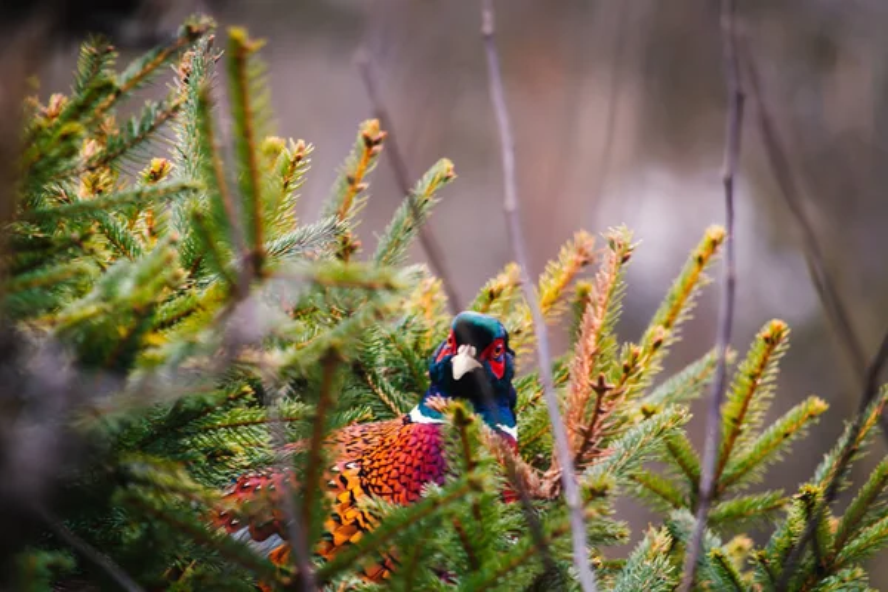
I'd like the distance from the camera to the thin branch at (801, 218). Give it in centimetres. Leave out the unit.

104.8

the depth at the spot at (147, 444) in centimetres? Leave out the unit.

91.6

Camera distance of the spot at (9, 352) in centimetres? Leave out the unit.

81.2

